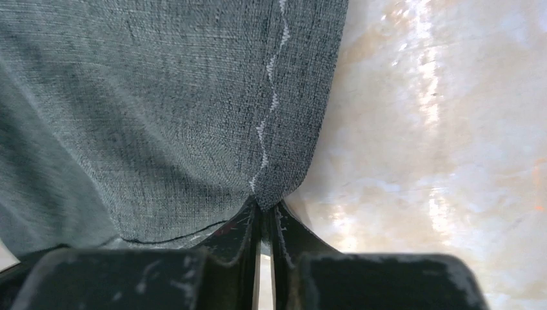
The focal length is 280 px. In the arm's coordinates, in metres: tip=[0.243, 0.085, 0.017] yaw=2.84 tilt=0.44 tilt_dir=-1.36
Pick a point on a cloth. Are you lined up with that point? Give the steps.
Cloth: pixel (164, 93)
Spot straight below the gripper: (266, 195)
Gap right in the image ≈ -0.047 m
Gap up in the image ≈ 0.052 m
Image right, in the arm's axes = (cos(yaw), sin(yaw)) = (cos(2.84), sin(2.84)) = (-0.955, 0.297)
Image up, in the arm's axes = (-sin(yaw), cos(yaw)) = (-0.297, -0.955)
Move = gap right × image right + gap up × image up = -0.047 × (-0.955, 0.297) + 0.052 × (-0.297, -0.955) = (0.029, -0.064) m
Target = tip + move = (0.243, 0.085) + (0.029, -0.064) = (0.272, 0.021) m
Distance to move = √(0.029² + (-0.064)²) = 0.070 m
Lined up (within 0.02 m)? 0.070 ≥ 0.02, so no
